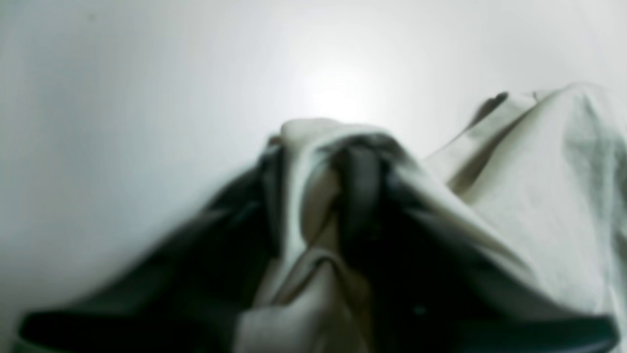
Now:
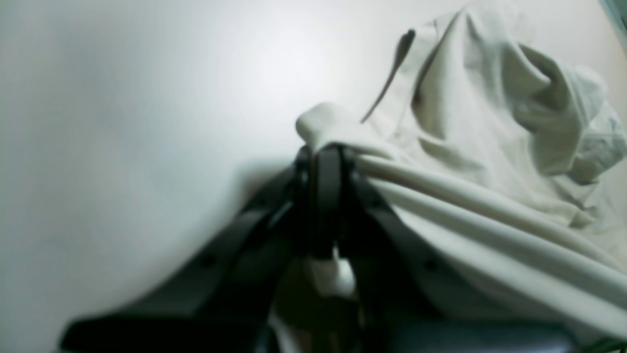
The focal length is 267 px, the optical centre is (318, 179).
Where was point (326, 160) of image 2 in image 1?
moved
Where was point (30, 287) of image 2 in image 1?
out of view
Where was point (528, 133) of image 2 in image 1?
out of view
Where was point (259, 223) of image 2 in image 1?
on the gripper
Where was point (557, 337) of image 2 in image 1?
on the gripper
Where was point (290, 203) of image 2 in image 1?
on the gripper
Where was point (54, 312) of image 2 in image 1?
out of view
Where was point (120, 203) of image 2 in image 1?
out of view
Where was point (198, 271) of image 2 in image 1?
on the gripper
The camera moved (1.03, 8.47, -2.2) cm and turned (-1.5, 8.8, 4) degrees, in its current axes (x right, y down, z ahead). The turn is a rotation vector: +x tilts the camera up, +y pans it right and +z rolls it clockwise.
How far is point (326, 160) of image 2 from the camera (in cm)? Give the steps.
Same point in image 1: it moved, so can't triangulate
Depth ≈ 10.7 cm
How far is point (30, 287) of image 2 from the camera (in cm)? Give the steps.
Same point in image 1: out of view, so can't triangulate
Depth ≈ 11.0 cm
